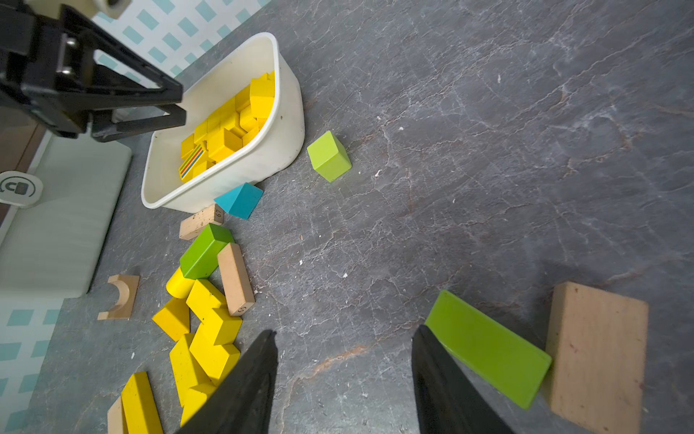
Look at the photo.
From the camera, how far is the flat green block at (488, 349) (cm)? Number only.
13.6

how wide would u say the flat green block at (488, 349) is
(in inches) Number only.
1.1

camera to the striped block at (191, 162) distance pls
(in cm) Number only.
36.3

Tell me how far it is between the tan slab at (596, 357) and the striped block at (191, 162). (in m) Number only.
0.445

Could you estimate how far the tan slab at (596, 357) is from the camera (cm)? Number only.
11.6

